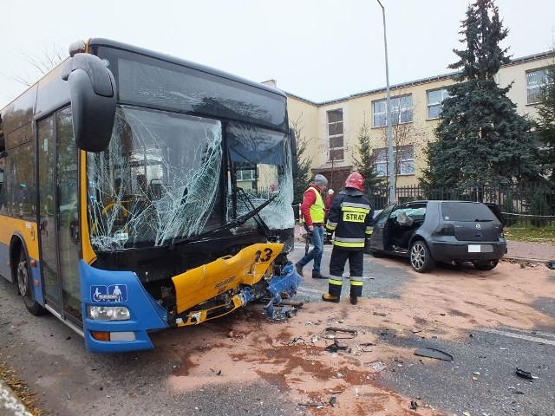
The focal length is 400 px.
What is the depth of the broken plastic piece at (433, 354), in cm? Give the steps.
Endpoints: (414, 350), (453, 357)
True span ≈ 39.4 cm
Span in the image = √((453 - 414)² + (357 - 350)²) = 40 px
Depth = focal length · true span / span in the image = 400 · 39.4 / 40 = 394.0 cm
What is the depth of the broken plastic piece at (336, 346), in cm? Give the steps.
Endpoints: (325, 349), (350, 348)
True span ≈ 25.8 cm
Span in the image = √((350 - 325)² + (349 - 348)²) = 25 px
Depth = focal length · true span / span in the image = 400 · 25.8 / 25 = 412.8 cm
